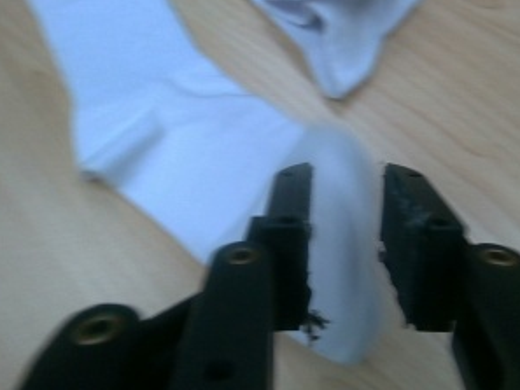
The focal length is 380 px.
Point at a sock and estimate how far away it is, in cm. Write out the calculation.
Pixel: (182, 140)
Endpoints: (156, 221), (257, 98)
Apparent size = √((257 − 156)² + (221 − 98)²) = 159 px
True size ≈ 8.1 cm
Depth = focal length × true size ÷ apparent size = 380 × 8.1 ÷ 159 = 19.4 cm
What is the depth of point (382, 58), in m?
0.22
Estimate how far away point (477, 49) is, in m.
0.22
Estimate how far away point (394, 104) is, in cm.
20.6
